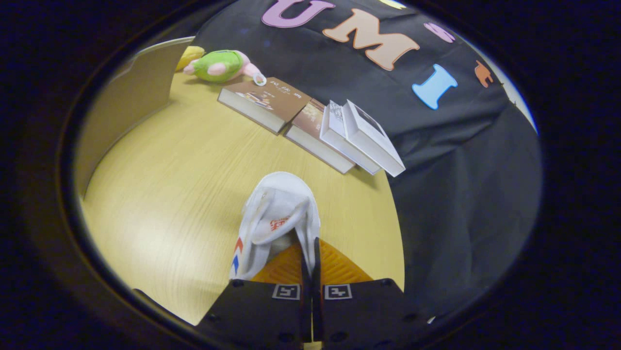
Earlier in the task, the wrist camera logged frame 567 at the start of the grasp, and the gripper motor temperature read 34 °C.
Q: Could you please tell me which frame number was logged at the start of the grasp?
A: Frame 567 was logged at the start of the grasp.
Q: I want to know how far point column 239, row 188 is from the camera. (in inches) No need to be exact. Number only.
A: 7
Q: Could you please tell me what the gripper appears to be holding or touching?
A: A white cloth item, possibly a sock
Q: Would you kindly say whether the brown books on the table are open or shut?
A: They are shut
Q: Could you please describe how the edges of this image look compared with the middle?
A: The edges are black and heavily vignetted around a round, fisheye-like view, while the middle is well lit.
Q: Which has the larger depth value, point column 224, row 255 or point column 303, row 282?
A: point column 224, row 255
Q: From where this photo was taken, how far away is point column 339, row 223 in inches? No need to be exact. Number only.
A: 10
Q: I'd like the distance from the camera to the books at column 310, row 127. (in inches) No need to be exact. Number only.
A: 12
